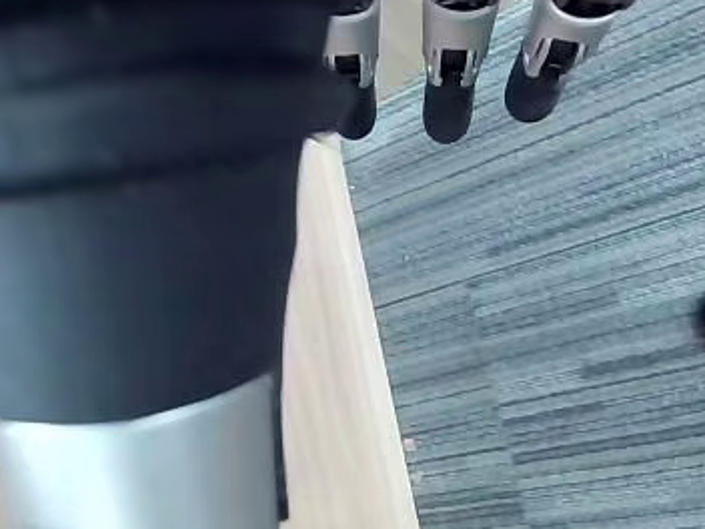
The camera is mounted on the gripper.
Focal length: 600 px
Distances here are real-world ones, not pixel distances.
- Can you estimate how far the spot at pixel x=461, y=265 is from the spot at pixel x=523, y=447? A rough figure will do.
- The spot at pixel x=461, y=265 lies at a distance from the spot at pixel x=523, y=447 of about 20 cm.
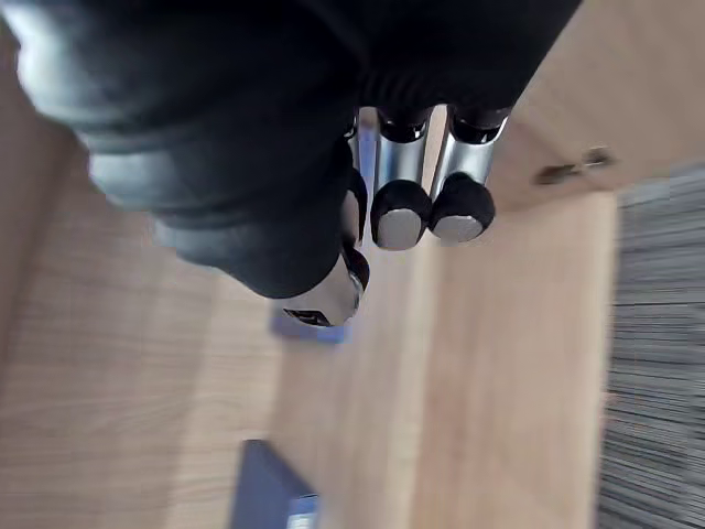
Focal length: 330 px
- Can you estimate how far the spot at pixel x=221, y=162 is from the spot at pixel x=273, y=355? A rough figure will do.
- The spot at pixel x=221, y=162 lies at a distance from the spot at pixel x=273, y=355 of about 54 cm.
